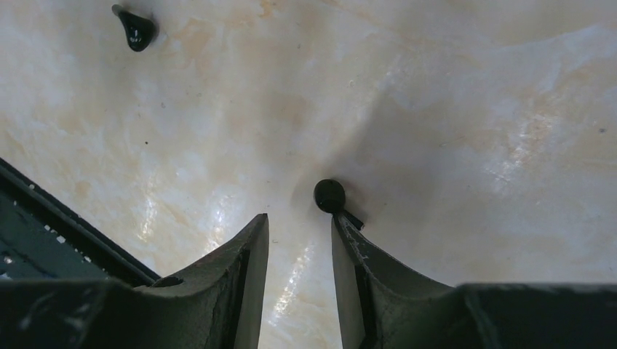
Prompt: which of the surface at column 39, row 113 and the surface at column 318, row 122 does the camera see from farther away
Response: That would be the surface at column 39, row 113.

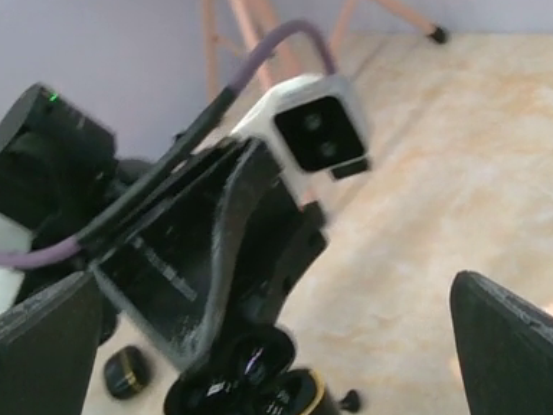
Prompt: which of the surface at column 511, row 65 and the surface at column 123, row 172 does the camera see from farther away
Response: That would be the surface at column 511, row 65.

